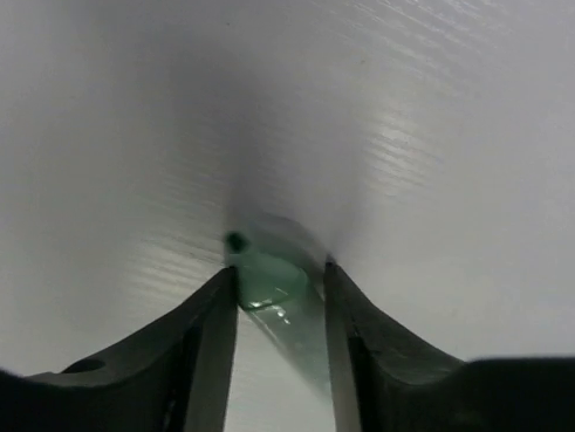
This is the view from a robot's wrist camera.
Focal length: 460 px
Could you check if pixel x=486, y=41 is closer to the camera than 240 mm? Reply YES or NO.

YES

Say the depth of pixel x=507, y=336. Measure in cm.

That's 17.3 cm.

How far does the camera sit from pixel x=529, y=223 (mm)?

Maybe 136 mm.

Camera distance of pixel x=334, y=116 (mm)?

115 mm.

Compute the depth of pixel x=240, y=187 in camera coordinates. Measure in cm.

About 13.0 cm.

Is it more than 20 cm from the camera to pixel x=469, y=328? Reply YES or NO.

NO

